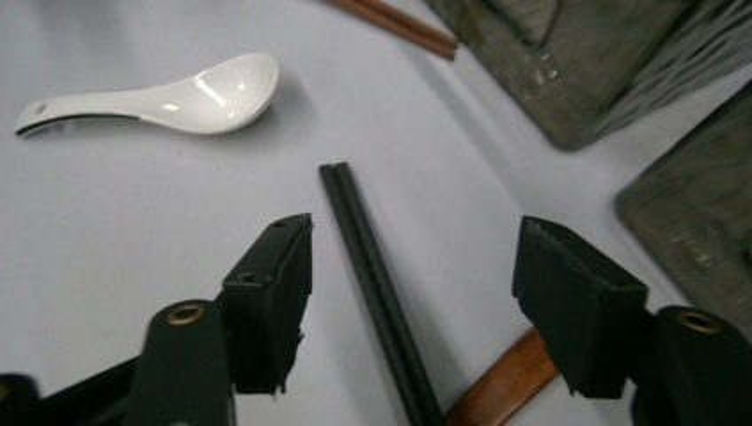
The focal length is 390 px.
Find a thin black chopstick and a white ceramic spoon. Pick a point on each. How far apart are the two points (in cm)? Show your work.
Thin black chopstick: pixel (376, 288), depth ≈ 14.6 cm
White ceramic spoon: pixel (208, 103), depth ≈ 17.6 cm
Offset in the image plane ≈ 11.0 cm
Depth offset = 17.6 - 14.6 = 3.0 cm
Distance = √(offset in the image plane² + depth offset²) = √(11.0² + 3.0²) = 11.4 cm
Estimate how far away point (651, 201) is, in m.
0.138
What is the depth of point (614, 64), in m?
0.129
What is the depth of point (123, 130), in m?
0.188
